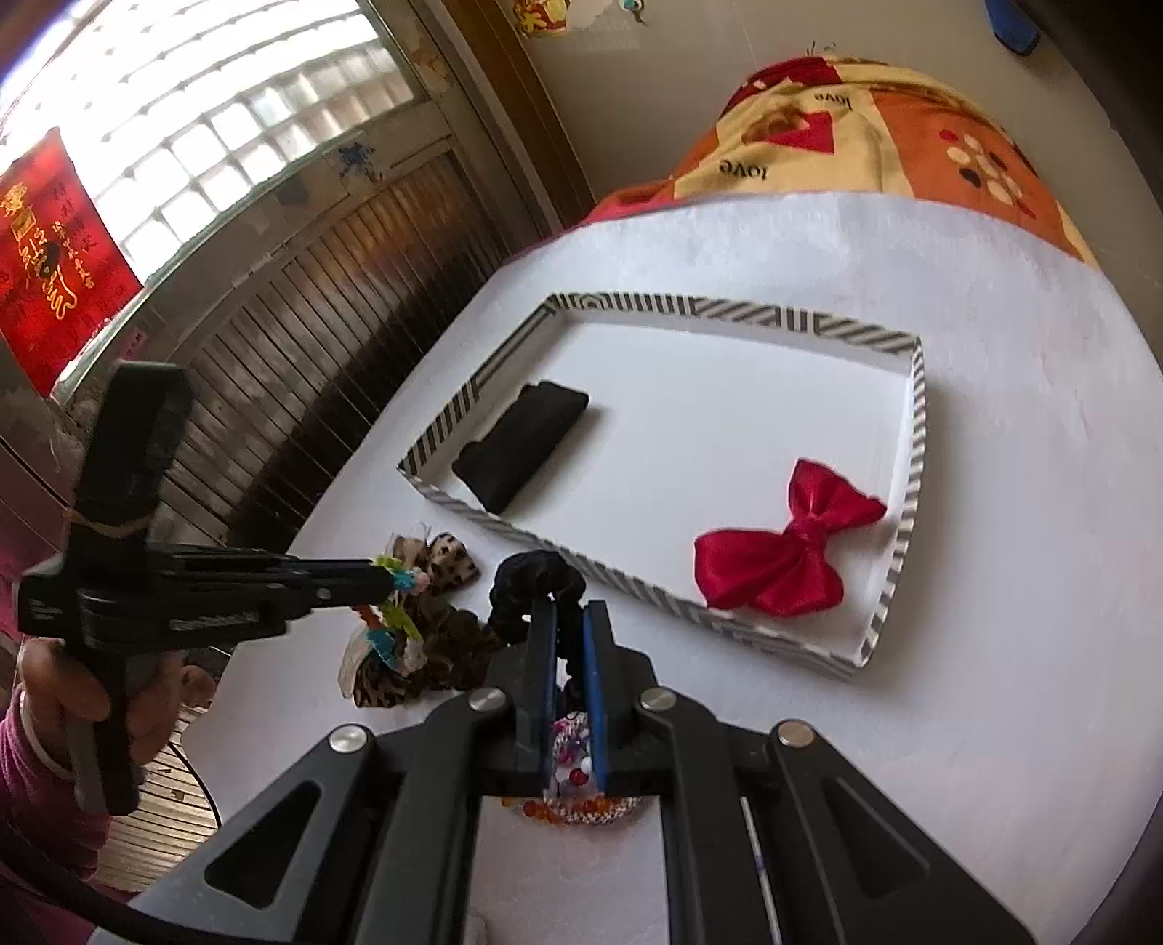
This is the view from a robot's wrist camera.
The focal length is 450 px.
Q1. Which way in the image should the red bow be dragged so it ends up nearer the black pouch, left or right?
Options: left | right
A1. left

Q2. If the black pouch gets picked up only if it is not farther from the camera than the red bow, does the black pouch get picked up?
Options: yes | no
A2. no

Q3. Pushing the black pouch away from the red bow: left or right, camera view?
Options: right | left
A3. left

